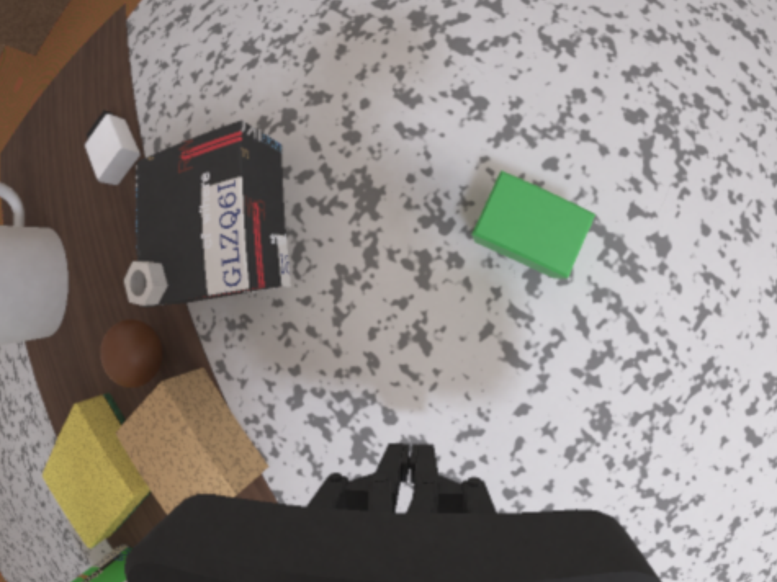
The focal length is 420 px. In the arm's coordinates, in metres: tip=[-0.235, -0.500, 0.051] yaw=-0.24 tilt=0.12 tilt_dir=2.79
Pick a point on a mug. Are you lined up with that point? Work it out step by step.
Mug: pixel (2, 282)
Spot straight below the gripper: (423, 426)
Offset right in the image ≈ -0.274 m
Offset up in the image ≈ 0.080 m
Image right, in the arm's axes = (cos(yaw), sin(yaw)) = (cos(-0.24), sin(-0.24)) = (0.971, -0.238)
Image up, in the arm's axes = (-sin(yaw), cos(yaw)) = (0.238, 0.971)
Move = offset right × image right + offset up × image up = -0.274 × (0.971, -0.238) + 0.080 × (0.238, 0.971) = (-0.247, 0.143) m
New position = tip + move = (-0.235, -0.500) + (-0.247, 0.143) = (-0.482, -0.357) m
Distance to move = √((-0.247)² + 0.143²) = 0.285 m
Lined up (within 0.02 m)? 0.285 ≥ 0.02, so no
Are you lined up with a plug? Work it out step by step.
Plug: pixel (110, 147)
Spot straight below the gripper: (423, 426)
Offset right in the image ≈ -0.201 m
Offset up in the image ≈ 0.160 m
Image right, in the arm's axes = (cos(yaw), sin(yaw)) = (cos(-0.24), sin(-0.24)) = (0.971, -0.238)
Image up, in the arm's axes = (-sin(yaw), cos(yaw)) = (0.238, 0.971)
Move = offset right × image right + offset up × image up = -0.201 × (0.971, -0.238) + 0.160 × (0.238, 0.971) = (-0.157, 0.203) m
New position = tip + move = (-0.235, -0.500) + (-0.157, 0.203) = (-0.392, -0.297) m
Distance to move = √((-0.157)² + 0.203²) = 0.257 m
Lined up (within 0.02 m)? 0.257 ≥ 0.02, so no
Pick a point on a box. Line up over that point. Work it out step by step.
Box: pixel (188, 442)
Spot straight below the gripper: (423, 426)
Offset right in the image ≈ -0.115 m
Offset up in the image ≈ -0.007 m
Image right, in the arm's axes = (cos(yaw), sin(yaw)) = (cos(-0.24), sin(-0.24)) = (0.971, -0.238)
Image up, in the arm's axes = (-sin(yaw), cos(yaw)) = (0.238, 0.971)
Move = offset right × image right + offset up × image up = -0.115 × (0.971, -0.238) + (-0.007) × (0.238, 0.971) = (-0.113, 0.021) m
New position = tip + move = (-0.235, -0.500) + (-0.113, 0.021) = (-0.348, -0.479) m
Distance to move = √((-0.113)² + 0.021²) = 0.115 m
Lined up before moving (within 0.02 m)? 0.115 ≥ 0.02, so no
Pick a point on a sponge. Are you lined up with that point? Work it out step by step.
Sponge: pixel (94, 471)
Spot straight below the gripper: (423, 426)
Offset right in the image ≈ -0.217 m
Offset up in the image ≈ -0.047 m
Image right, in the arm's axes = (cos(yaw), sin(yaw)) = (cos(-0.24), sin(-0.24)) = (0.971, -0.238)
Image up, in the arm's axes = (-sin(yaw), cos(yaw)) = (0.238, 0.971)
Move = offset right × image right + offset up × image up = -0.217 × (0.971, -0.238) + (-0.047) × (0.238, 0.971) = (-0.222, 0.006) m
New position = tip + move = (-0.235, -0.500) + (-0.222, 0.006) = (-0.457, -0.494) m
Distance to move = √((-0.222)² + 0.006²) = 0.222 m
Lined up (within 0.02 m)? 0.222 ≥ 0.02, so no
